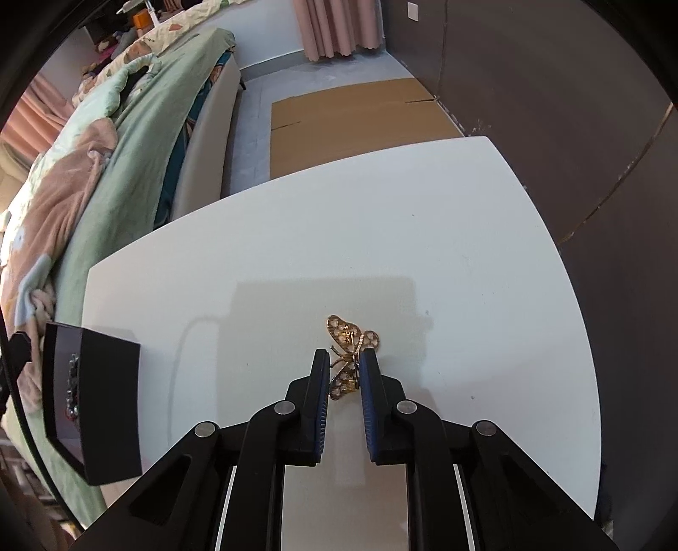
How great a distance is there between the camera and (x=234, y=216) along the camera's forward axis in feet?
0.59

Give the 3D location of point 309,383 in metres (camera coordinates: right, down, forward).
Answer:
(-0.012, 0.034, 0.092)

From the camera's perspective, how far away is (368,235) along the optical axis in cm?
15.8

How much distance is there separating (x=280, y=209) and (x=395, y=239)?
0.272 ft

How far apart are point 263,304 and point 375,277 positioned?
0.227 feet

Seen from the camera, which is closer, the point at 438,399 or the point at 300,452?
the point at 300,452

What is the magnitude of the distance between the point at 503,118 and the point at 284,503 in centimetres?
84.3

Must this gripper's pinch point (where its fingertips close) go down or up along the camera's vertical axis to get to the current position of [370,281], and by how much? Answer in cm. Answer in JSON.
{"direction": "up", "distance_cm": 4.3}

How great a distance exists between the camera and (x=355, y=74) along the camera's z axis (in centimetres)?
94.4

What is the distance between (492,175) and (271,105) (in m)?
1.18

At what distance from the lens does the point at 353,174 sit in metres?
0.17

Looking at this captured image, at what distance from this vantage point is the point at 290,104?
91.7cm

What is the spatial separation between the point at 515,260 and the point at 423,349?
81 millimetres

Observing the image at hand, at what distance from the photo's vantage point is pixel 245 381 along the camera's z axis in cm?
14.2

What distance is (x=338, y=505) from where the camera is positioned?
0.369 ft

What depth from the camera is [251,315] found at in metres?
0.15

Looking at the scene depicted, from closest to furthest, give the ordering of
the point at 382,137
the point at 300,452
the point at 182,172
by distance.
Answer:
1. the point at 300,452
2. the point at 182,172
3. the point at 382,137

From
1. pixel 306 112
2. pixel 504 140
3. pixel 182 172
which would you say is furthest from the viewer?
pixel 306 112

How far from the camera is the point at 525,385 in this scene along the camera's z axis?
0.12 metres

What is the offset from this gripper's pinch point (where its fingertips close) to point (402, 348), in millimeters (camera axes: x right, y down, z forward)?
(31, -7, 6)

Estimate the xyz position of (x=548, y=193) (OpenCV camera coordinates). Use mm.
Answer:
(481, -232, 439)

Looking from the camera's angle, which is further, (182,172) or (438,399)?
(182,172)

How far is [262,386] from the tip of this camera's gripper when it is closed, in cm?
5.2

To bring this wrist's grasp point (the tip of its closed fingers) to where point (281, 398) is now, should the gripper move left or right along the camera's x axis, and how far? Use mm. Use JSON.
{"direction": "left", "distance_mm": 36}

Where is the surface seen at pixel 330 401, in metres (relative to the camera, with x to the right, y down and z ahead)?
(-0.006, 0.059, 0.132)

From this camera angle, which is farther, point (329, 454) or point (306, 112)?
point (306, 112)

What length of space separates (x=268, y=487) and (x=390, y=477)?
97mm
